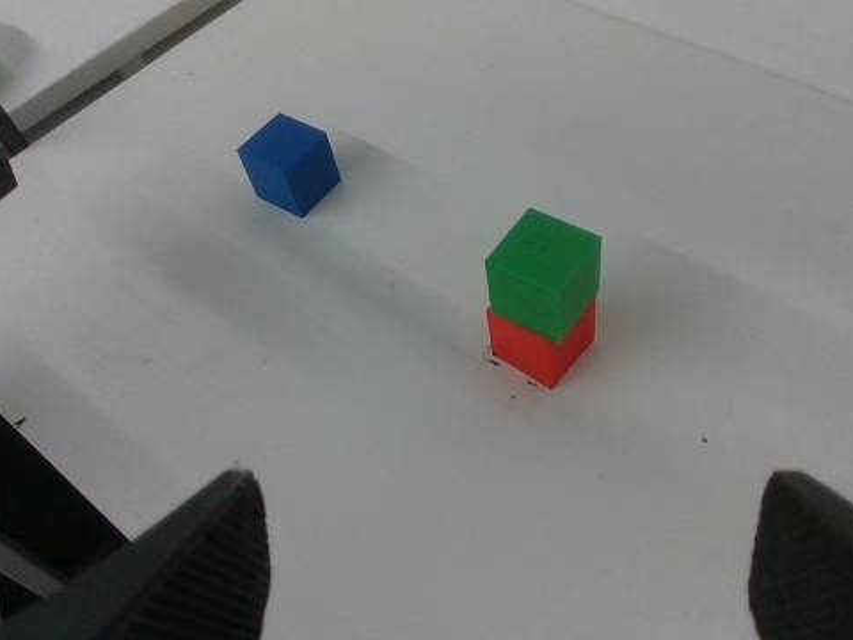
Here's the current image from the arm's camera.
- Along the tool's pointing axis, how far past the tip is the green cube at (542, 264)? Tell me briefly.
- Approx. 33.5 cm.
- Tell me the sideways distance I'd have to cover to line up with the green cube at (542, 264). Tell me briefly.
- For the green cube at (542, 264): 3.5 cm to the right.
